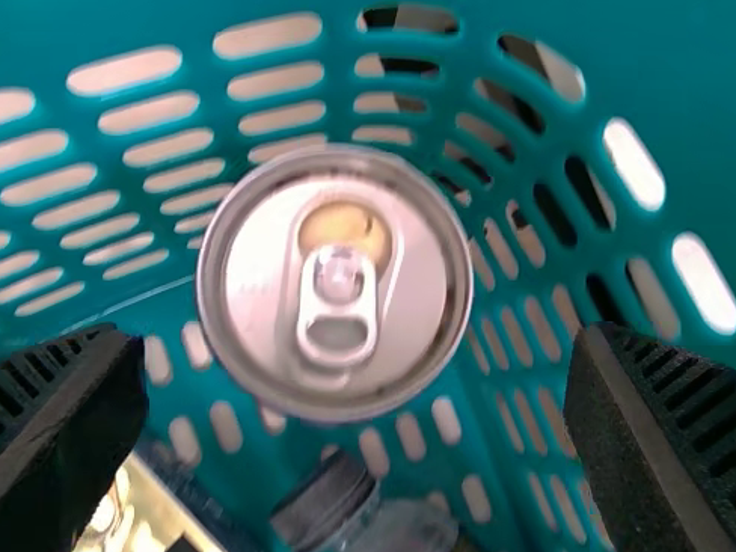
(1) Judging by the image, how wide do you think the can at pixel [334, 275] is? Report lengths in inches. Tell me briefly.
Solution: roughly 2 inches
